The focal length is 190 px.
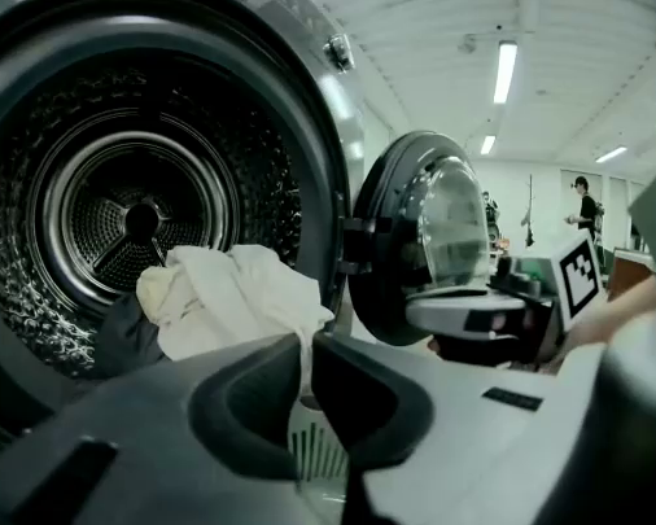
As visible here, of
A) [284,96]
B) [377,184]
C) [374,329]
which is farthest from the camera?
[374,329]

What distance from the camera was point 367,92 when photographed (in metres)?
2.160

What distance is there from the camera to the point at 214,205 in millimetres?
526

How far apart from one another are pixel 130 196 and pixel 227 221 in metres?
0.294

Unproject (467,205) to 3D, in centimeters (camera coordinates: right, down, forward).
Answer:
(30.3, -11.4, 37.1)

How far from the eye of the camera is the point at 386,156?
0.284m

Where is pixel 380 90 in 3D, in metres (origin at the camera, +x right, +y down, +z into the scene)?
(0.865, -2.518, 2.249)

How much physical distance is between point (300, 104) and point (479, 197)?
45.1 cm

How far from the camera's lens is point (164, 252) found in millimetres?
440

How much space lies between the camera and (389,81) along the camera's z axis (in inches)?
84.61

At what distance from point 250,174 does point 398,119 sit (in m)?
3.875

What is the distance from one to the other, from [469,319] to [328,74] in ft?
1.039

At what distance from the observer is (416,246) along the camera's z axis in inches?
11.48

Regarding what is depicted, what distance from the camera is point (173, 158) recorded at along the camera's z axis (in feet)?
1.291

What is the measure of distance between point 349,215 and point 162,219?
0.505m

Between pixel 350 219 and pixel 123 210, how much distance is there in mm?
549

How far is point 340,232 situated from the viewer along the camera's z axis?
11.69 inches

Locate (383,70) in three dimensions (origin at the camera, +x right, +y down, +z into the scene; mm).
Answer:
(851, -2576, 1927)

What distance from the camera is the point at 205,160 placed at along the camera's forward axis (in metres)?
0.453

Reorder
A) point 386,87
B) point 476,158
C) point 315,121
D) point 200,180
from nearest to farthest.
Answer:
point 315,121 < point 200,180 < point 386,87 < point 476,158

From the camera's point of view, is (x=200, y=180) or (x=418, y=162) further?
(x=200, y=180)

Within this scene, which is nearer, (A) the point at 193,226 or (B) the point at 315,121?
(B) the point at 315,121

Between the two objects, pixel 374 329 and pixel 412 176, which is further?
pixel 374 329
